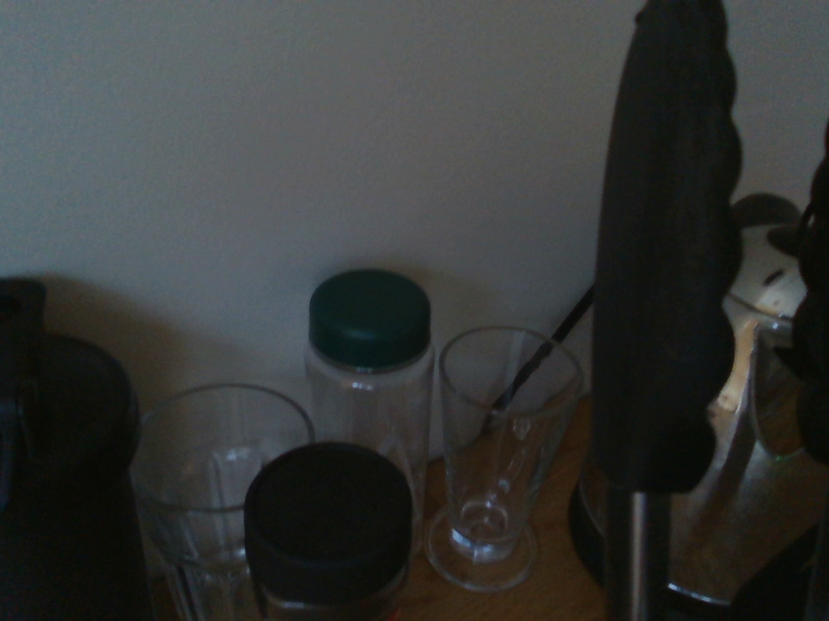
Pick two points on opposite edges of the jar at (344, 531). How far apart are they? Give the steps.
Actual size: about 6.3 cm
Edge pixels: (245, 531), (409, 531)
Size in the image = 409 - 245 = 164 px
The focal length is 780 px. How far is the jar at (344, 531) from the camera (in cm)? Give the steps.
Distance = focal length * actual size / size in the image = 780 * 6.3 / 164 = 30.0 cm
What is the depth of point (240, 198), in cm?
37.1
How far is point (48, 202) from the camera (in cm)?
32.7
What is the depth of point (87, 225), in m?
0.341
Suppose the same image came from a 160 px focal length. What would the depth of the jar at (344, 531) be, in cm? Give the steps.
Distance = focal length * actual size / size in the image = 160 * 6.3 / 164 = 6.1 cm
